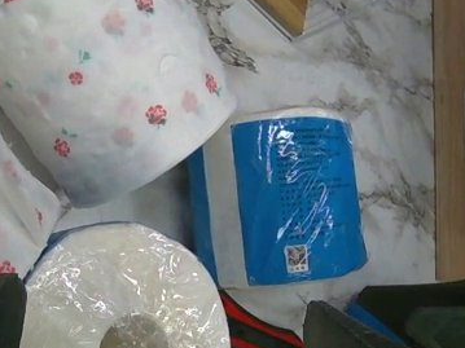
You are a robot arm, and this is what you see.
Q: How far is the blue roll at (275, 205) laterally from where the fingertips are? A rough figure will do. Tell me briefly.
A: 6 centimetres to the right or so.
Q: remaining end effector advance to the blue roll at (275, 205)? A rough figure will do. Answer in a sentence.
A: It's 13 centimetres.
